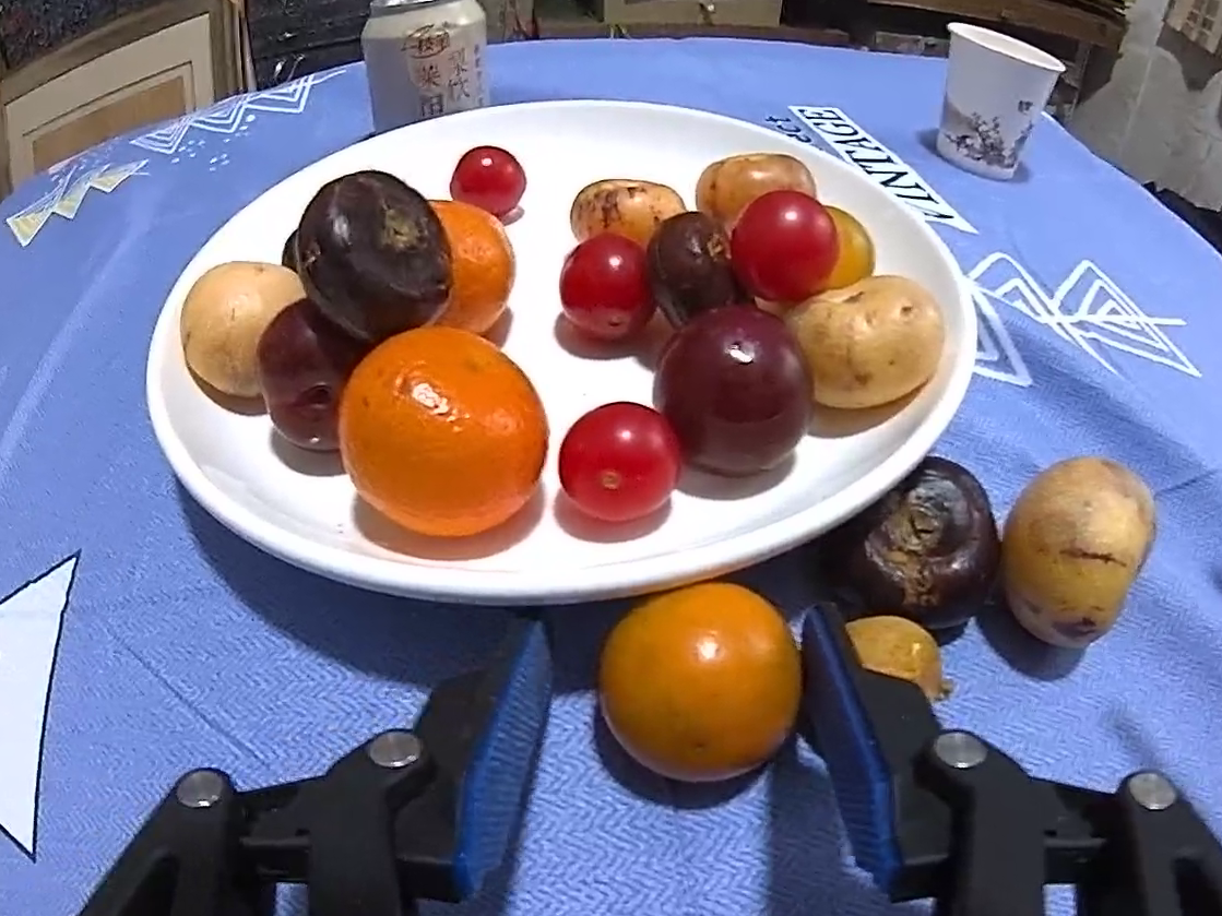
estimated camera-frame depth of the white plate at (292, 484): 15.2cm
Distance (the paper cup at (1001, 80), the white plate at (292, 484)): 39.1cm
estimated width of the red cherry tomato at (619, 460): 2.6cm
